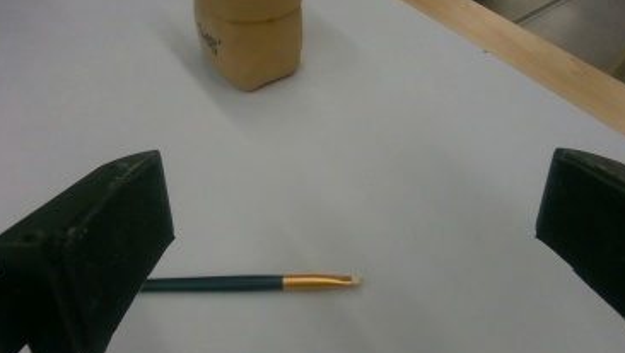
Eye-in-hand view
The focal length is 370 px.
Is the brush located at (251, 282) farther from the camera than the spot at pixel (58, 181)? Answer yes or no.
no
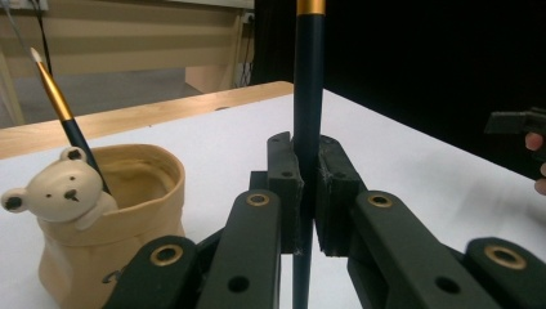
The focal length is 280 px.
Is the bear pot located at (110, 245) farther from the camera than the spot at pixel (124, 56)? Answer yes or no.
no
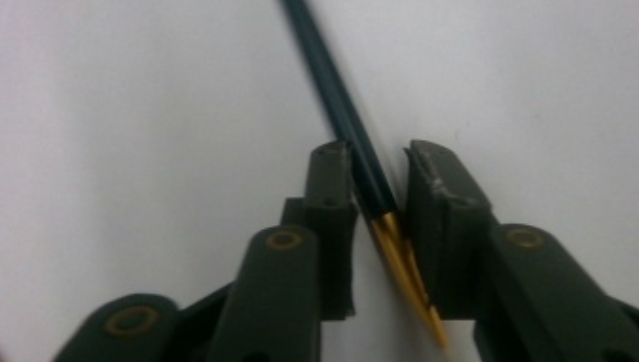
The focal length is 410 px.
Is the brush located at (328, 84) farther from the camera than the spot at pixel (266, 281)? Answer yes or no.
yes
